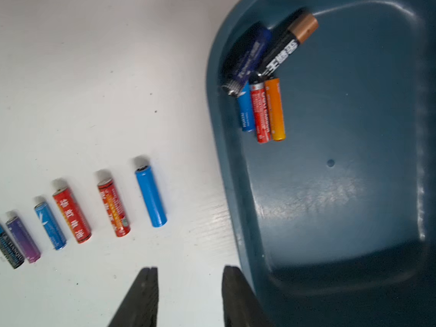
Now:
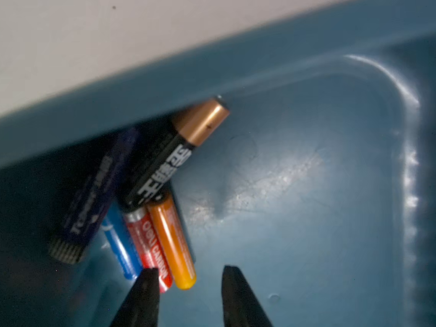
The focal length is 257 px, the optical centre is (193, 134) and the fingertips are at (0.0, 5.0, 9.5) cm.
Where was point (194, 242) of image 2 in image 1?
[286, 110]
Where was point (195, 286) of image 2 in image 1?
[284, 139]
